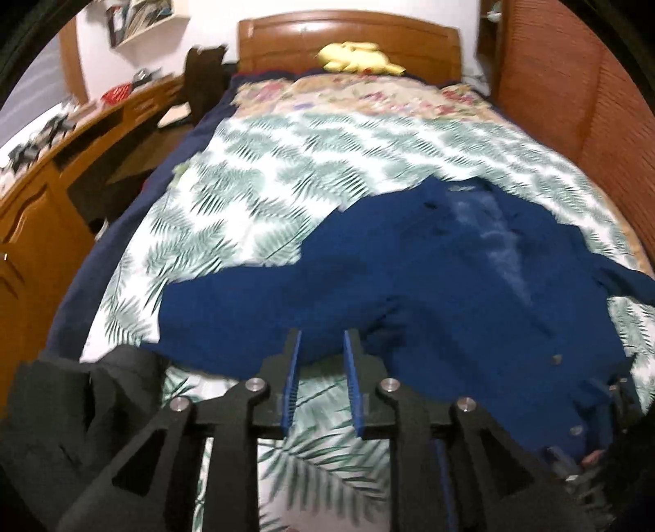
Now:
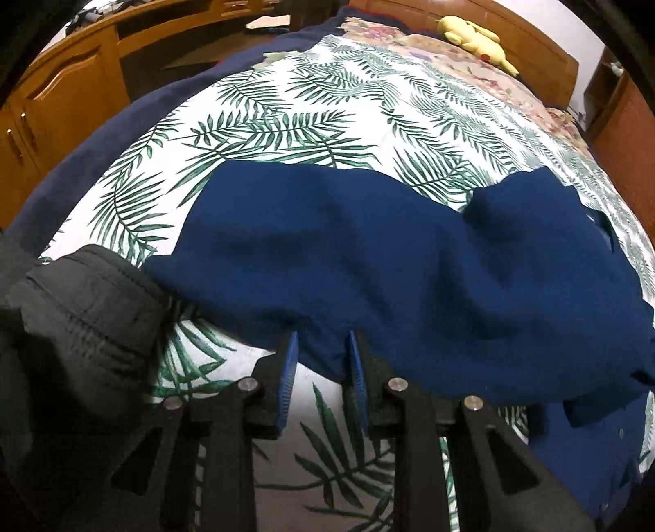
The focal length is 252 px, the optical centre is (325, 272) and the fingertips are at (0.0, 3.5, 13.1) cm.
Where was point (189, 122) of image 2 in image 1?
[139, 257]
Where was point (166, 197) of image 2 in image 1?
[143, 311]
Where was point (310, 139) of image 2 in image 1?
[208, 250]
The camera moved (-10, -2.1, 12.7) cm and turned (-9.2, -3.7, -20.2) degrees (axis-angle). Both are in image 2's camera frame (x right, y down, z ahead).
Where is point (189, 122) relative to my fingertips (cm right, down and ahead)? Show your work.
In image 1: (139, 257)
Lens distortion: too large to triangulate
Depth ≈ 19.5 cm
Right of the camera ≈ -13.8 cm
Down from the camera ≈ -15.3 cm
Offset = (right, down, depth) - fingertips = (-13.8, -15.3, 19.5) - (0.0, 3.5, 13.1) = (-13.8, -18.8, 6.4) cm
Would closing now pinch that exact spot? no
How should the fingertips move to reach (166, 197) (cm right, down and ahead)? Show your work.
In image 1: (143, 311)
Lens distortion: too large to triangulate
Depth ≈ 14.6 cm
Right of the camera ≈ -11.2 cm
Down from the camera ≈ -5.3 cm
Offset = (right, down, depth) - fingertips = (-11.2, -5.3, 14.6) - (0.0, 3.5, 13.1) = (-11.2, -8.8, 1.5) cm
Would closing now pinch that exact spot? no
